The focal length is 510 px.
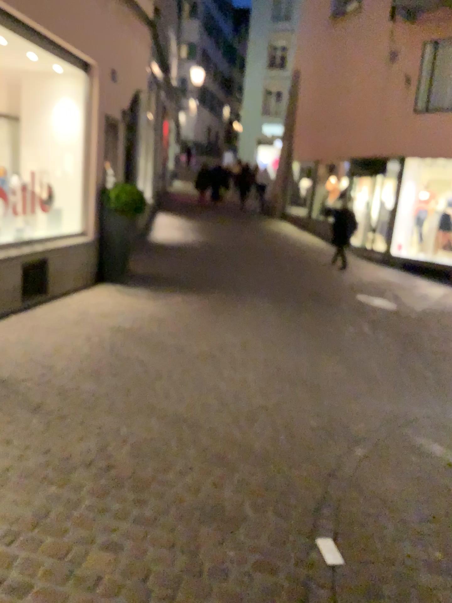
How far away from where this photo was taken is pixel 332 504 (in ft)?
8.43

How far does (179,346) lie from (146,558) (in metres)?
3.06

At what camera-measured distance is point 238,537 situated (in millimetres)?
2150

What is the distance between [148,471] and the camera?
8.37 ft

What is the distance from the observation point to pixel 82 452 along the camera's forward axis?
8.55ft

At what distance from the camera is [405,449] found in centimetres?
353

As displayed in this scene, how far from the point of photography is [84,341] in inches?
176

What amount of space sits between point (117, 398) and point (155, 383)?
471 millimetres

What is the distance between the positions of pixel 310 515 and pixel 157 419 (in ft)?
3.89

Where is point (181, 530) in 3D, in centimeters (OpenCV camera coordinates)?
(-18, 99, 212)

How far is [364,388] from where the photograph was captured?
193 inches

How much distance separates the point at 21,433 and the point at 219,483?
3.55 feet

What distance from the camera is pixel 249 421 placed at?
3479mm

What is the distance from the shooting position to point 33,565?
179 centimetres

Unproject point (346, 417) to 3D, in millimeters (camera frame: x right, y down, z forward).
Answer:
(961, 969, 4016)

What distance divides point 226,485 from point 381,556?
785mm

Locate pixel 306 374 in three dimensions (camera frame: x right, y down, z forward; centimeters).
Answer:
(78, 77, 489)
